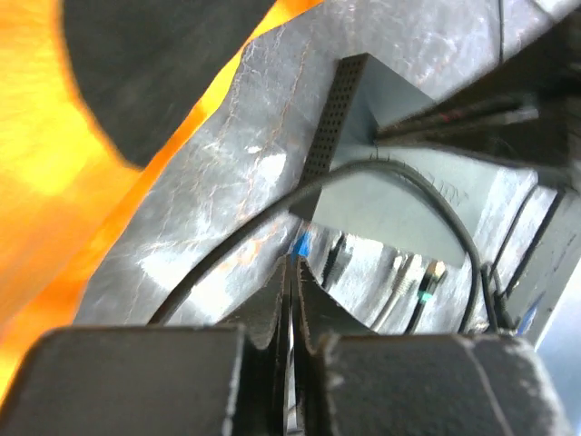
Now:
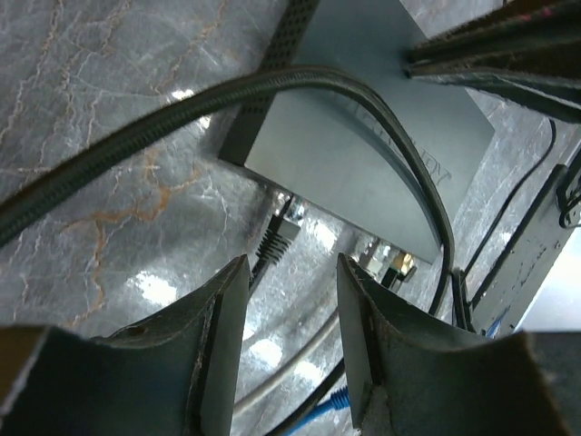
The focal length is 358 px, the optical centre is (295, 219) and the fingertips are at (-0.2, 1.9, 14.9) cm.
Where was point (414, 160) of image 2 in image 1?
[435, 195]
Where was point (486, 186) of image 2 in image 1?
[502, 196]
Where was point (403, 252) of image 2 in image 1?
[435, 261]
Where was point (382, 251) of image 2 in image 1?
[416, 262]
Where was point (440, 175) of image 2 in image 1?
[459, 197]
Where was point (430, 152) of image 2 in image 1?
[448, 181]
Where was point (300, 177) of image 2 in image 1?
[349, 221]
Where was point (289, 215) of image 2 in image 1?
[343, 247]
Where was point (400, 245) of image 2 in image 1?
[432, 256]
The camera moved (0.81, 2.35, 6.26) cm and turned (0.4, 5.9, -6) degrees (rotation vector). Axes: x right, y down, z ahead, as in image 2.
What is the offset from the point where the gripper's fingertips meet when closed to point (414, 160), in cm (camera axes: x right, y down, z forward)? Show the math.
Same point in image 1: (435, 195)
Lens distortion: small
With the camera's turn undone = (435, 195) rotated by (-0.4, -5.9, 6) degrees = (396, 211)
Parallax in y = 211 - 160 = 51 px
Pixels from centre = 211 - 219 = -8 px
Depth = (focal length · move down - pixels from centre · move ahead) / parallax = (358 · 2.35 - (-8) · 6.26) / 51 = (841.3 - (-50.08)) / 51 = 891.38 / 51 = 17.5 cm
Right of the camera = (x - centre x) · depth / focal length = (414 - 295) · 17.5 / 358 = 5.8 cm
Down from the camera = (y - centre y) · depth / focal length = (160 - 219) · 17.5 / 358 = -2.9 cm
Offset = (right, down, depth) - fingertips = (5.8, -2.9, 17.5) - (-0.2, 1.9, 14.9) = (6.0, -4.8, 2.6) cm
Between the fingers? no
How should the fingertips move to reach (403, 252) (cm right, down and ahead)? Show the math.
Same point in image 1: (435, 261)
Lens distortion: small
With the camera's turn undone = (435, 261) rotated by (-0.4, -5.9, 6) degrees = (389, 274)
Parallax in y = 274 - 252 = 22 px
Pixels from centre = 274 - 219 = 55 px
Depth = (focal length · move down - pixels from centre · move ahead) / parallax = (358 · 2.35 - 55 · 6.26) / 22 = (841.3 - 344.3) / 22 = 497 / 22 = 22.6 cm
Right of the camera = (x - centre x) · depth / focal length = (403 - 295) · 22.6 / 358 = 6.8 cm
Down from the camera = (y - centre y) · depth / focal length = (252 - 219) · 22.6 / 358 = 2.1 cm
Offset = (right, down, depth) - fingertips = (6.8, 2.1, 22.6) - (-0.2, 1.9, 14.9) = (7.0, 0.2, 7.7) cm
Between the fingers? no
